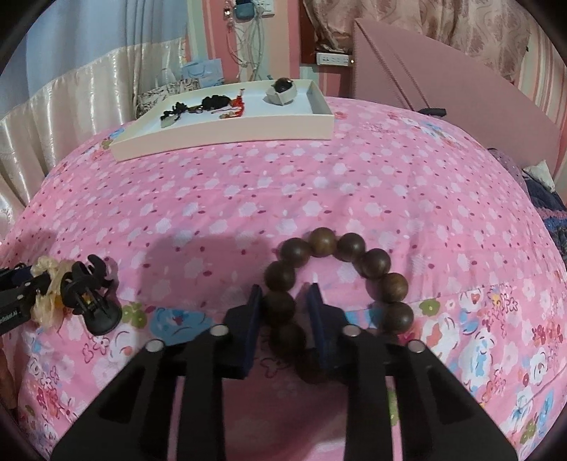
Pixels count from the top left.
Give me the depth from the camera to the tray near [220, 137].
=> 247 millimetres.
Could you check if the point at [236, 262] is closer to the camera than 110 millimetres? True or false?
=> False.
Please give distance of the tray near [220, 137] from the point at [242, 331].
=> 239 millimetres.
